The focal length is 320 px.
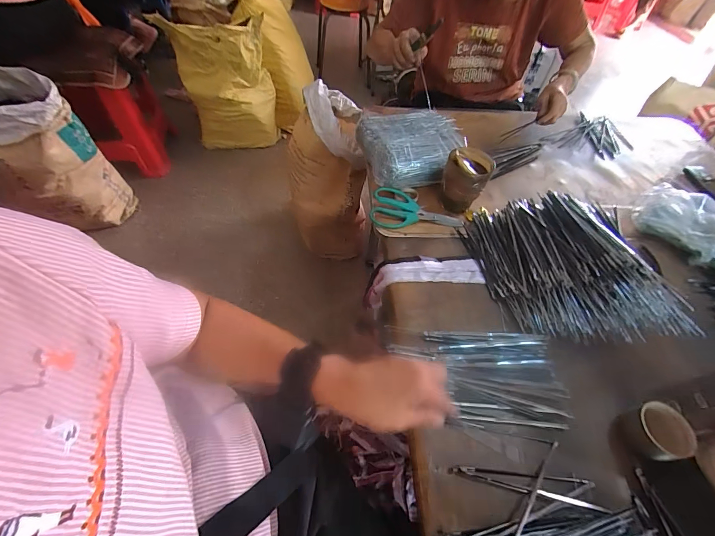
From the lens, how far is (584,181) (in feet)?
2.64

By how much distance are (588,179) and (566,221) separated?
0.37 metres

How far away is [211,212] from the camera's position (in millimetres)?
1545

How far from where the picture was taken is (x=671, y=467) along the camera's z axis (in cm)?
42.0

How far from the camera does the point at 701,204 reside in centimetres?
66.0

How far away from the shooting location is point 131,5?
182.5 cm

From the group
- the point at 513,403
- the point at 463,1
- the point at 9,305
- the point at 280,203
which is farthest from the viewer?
the point at 280,203

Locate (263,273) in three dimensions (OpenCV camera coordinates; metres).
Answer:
(-0.390, 0.021, 1.346)

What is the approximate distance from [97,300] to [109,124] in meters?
1.59

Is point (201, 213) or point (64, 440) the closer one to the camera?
point (64, 440)

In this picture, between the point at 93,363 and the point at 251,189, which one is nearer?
the point at 93,363

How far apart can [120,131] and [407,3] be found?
126.7cm

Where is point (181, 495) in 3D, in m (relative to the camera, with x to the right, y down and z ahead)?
(-0.135, 0.175, 0.249)

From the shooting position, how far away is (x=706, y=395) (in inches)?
15.35

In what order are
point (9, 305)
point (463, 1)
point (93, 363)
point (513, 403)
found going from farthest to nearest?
point (463, 1) → point (513, 403) → point (93, 363) → point (9, 305)

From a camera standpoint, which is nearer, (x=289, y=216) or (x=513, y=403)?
(x=513, y=403)

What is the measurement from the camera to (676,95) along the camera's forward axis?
1190 millimetres

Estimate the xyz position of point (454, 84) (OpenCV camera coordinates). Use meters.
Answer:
(0.304, -0.574, 1.010)

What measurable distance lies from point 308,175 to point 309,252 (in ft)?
1.17

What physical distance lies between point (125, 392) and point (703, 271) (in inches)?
36.59

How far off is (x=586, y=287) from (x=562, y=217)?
13.3cm

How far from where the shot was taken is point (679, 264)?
2.105ft

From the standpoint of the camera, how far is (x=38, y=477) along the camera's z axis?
160 mm
